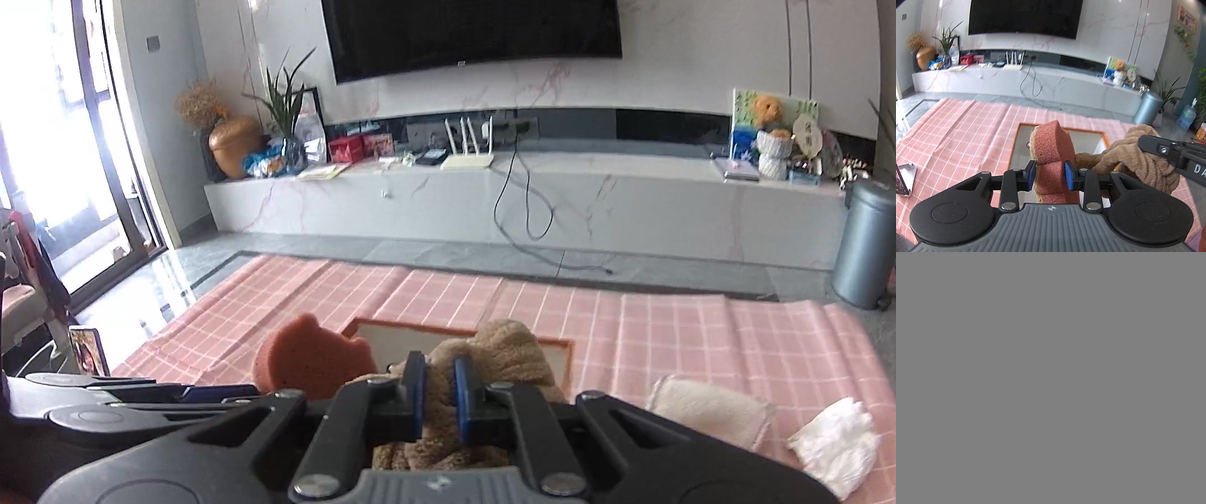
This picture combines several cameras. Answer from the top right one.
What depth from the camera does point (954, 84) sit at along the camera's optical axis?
1420mm

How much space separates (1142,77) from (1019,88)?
1585mm

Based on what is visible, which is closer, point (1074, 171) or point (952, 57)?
point (1074, 171)

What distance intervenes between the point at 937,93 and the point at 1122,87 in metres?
2.360

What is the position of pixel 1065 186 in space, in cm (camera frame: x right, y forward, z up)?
(1.3, 14.1, -5.9)

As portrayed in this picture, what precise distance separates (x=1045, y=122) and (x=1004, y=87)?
44.32 inches

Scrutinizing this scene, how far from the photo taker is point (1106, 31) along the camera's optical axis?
127.0 centimetres

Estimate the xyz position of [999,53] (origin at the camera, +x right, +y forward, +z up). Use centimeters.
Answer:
(-61.6, 146.4, 90.7)

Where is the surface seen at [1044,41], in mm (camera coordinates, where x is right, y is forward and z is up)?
(-80, 1396, 984)

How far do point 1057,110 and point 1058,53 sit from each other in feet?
2.201

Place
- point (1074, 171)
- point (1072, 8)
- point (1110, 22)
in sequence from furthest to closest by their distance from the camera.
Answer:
point (1110, 22)
point (1072, 8)
point (1074, 171)

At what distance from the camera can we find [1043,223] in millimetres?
52

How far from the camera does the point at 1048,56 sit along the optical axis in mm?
1514

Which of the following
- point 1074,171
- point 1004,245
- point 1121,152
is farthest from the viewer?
point 1121,152

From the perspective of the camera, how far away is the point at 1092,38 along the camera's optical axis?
134.3 centimetres

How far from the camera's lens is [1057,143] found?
14.9cm

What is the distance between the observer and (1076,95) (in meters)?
1.522

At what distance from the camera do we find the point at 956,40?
4.219 feet

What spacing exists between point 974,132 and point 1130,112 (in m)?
1.709

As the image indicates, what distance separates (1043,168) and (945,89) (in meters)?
1.978

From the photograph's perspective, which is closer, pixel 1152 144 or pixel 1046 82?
pixel 1152 144

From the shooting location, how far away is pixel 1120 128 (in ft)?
1.981

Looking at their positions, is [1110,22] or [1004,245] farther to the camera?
[1110,22]
